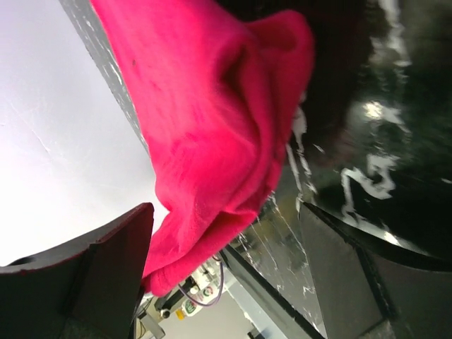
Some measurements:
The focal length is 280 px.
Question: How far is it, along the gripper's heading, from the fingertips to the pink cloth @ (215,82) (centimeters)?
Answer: 0.6 cm

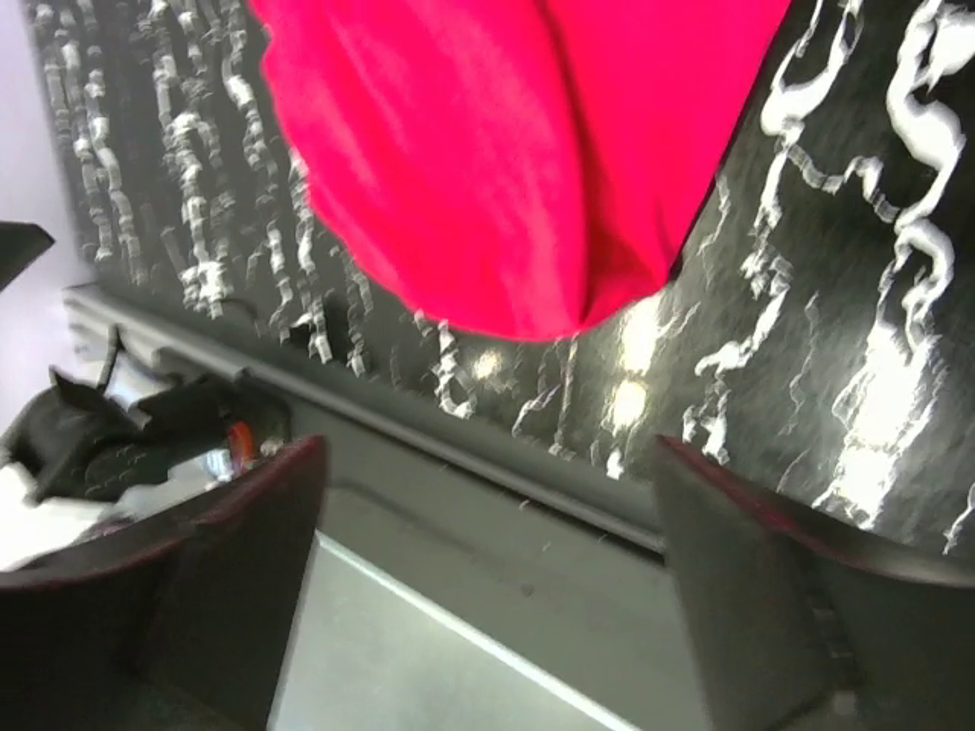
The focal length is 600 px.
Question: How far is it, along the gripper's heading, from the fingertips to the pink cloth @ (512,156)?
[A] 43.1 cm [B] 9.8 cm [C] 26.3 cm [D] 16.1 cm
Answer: D

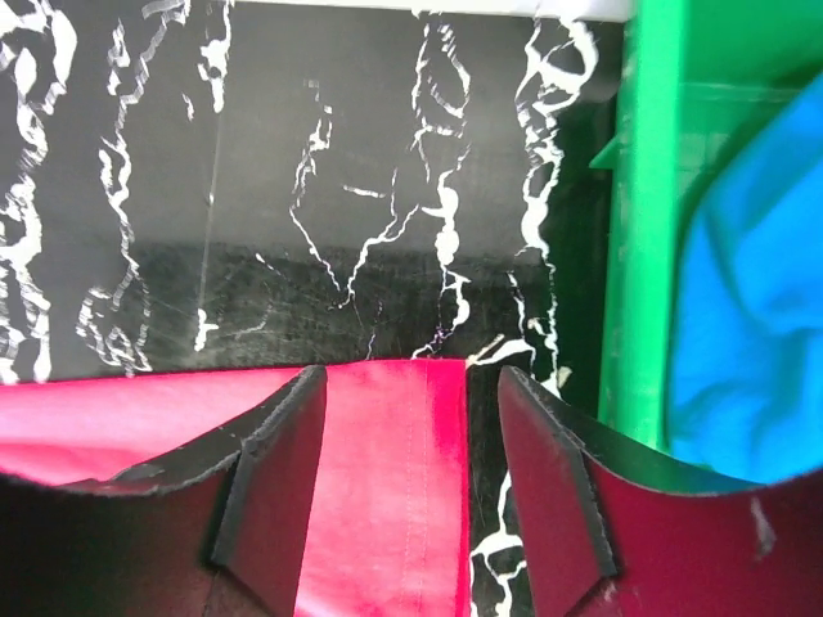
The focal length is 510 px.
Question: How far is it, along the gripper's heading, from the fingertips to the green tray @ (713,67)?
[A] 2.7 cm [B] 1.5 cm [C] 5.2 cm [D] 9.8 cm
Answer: D

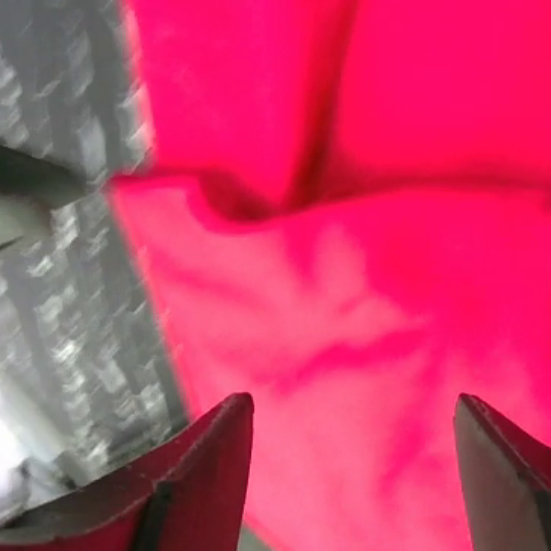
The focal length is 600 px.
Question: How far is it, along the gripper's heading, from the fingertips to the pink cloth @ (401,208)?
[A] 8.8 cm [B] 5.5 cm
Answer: B

